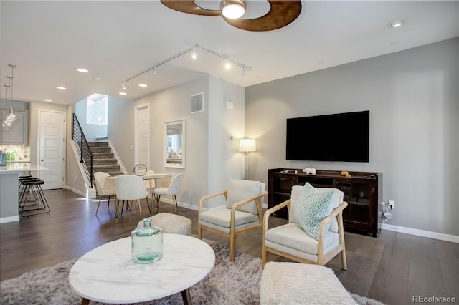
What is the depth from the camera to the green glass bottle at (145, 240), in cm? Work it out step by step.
Edges: (147, 218), (147, 263)
Real span parallel to the image plane ≈ 33.2 cm
Span in pixels = 263 - 218 = 45 px
Focal length ≈ 230 px
Distance from the camera = focal length · real span / span in pixels = 230 · 33.2 / 45 = 169.7 cm
